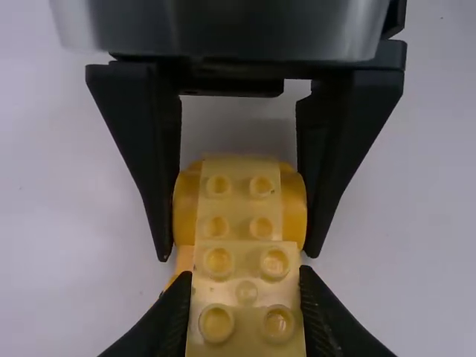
Input: Please tell me the depth of the pale-yellow block seen at [245, 320] as seen from the camera. Use cm. Number only.
Output: 8.0
